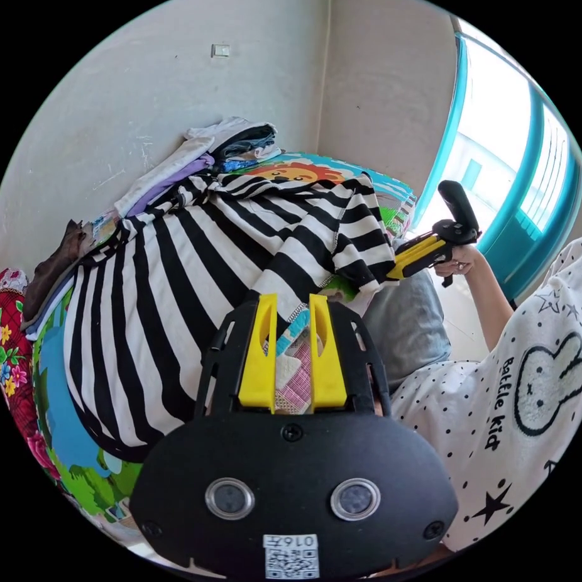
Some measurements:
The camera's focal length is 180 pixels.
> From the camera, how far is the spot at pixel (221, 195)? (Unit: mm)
529mm
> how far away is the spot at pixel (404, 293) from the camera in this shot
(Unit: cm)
49.1cm
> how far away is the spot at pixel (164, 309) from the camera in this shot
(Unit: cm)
29.9cm
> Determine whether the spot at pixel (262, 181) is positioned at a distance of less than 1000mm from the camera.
yes
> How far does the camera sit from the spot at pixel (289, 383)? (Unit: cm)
26.9cm
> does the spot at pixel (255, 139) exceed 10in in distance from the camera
yes
